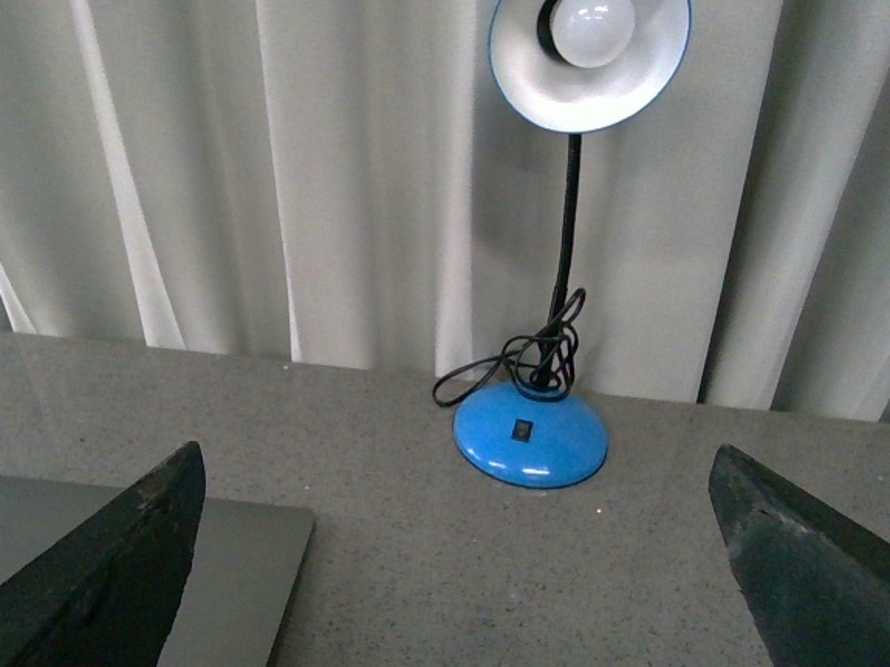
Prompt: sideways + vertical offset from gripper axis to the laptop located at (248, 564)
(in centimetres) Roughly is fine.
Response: 11 cm to the left, 29 cm down

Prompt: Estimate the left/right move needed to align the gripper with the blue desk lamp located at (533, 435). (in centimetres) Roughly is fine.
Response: 11 cm to the right

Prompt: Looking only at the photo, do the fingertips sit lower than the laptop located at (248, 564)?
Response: no

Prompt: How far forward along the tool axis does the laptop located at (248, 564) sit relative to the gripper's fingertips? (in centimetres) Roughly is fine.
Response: 21 cm

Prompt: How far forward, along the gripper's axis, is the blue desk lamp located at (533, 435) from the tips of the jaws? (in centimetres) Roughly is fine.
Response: 33 cm

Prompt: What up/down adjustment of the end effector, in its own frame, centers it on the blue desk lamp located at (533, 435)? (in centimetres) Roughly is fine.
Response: 28 cm down

